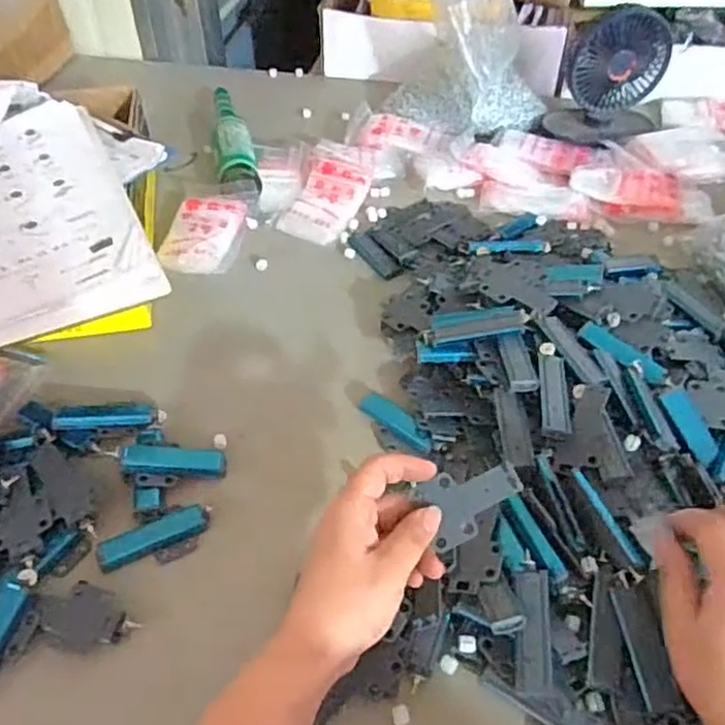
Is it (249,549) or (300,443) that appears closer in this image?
(249,549)

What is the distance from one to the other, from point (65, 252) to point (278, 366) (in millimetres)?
205

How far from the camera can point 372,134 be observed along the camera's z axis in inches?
34.38

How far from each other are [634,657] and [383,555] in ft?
0.57

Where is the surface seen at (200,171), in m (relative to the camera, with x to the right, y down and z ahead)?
(-0.202, -0.238, 0.847)

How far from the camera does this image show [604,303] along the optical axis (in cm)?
59.4

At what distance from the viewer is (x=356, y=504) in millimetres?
393

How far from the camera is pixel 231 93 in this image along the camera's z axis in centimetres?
95.9

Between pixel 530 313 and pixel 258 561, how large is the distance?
30.7cm

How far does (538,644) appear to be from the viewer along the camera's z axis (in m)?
0.41

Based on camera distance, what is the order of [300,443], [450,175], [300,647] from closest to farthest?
[300,647] → [300,443] → [450,175]

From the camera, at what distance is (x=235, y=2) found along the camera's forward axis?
1.28m

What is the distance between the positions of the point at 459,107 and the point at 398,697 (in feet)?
2.25

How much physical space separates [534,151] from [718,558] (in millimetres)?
609

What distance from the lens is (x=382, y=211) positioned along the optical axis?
779 millimetres

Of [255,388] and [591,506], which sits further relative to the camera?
[255,388]

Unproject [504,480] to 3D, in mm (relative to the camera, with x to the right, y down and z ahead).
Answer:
(88, 73, 416)

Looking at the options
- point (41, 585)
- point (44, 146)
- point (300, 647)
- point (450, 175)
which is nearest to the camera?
point (300, 647)

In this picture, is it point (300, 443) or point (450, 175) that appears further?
point (450, 175)

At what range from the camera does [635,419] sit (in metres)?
0.52

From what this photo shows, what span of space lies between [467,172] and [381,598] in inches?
22.69

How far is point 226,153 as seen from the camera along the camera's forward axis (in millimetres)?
784

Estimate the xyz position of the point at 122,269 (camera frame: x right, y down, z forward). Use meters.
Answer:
(-0.183, -0.071, 0.517)
